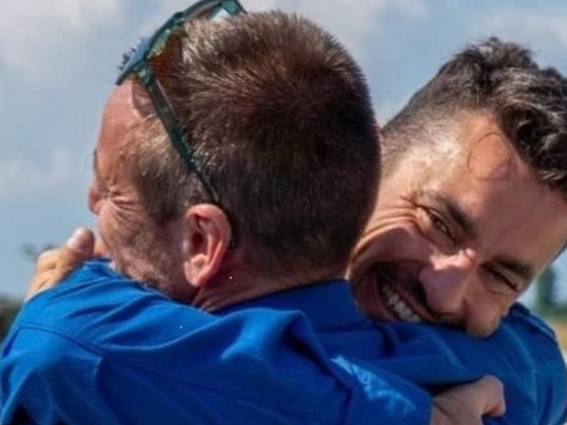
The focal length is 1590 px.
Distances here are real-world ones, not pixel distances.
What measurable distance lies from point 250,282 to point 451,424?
248 millimetres

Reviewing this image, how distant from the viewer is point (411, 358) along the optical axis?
1623 mm

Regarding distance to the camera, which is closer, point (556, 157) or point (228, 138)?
point (228, 138)

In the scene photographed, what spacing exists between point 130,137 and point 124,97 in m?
0.05

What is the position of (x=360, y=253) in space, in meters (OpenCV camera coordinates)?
(0.09, 0.05, 1.84)

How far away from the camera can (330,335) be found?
5.24 feet

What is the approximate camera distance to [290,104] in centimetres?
150

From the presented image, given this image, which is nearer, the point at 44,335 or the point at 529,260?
the point at 44,335

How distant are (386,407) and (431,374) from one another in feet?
0.42

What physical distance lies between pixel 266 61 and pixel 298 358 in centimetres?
29

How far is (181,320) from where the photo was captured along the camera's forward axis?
1.52m

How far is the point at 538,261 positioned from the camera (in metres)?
1.89

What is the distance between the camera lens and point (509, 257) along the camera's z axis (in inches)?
72.9

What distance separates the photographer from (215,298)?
62.1 inches

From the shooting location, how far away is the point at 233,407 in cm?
150

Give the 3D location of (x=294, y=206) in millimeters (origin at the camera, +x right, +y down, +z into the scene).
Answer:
(10, -6, 1503)

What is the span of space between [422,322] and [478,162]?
0.20 m

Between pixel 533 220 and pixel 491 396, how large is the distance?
0.82 feet

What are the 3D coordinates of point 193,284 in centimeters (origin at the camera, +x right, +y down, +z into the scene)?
(-9, 7, 157)

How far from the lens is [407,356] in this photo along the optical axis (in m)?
1.63

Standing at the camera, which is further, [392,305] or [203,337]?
[392,305]
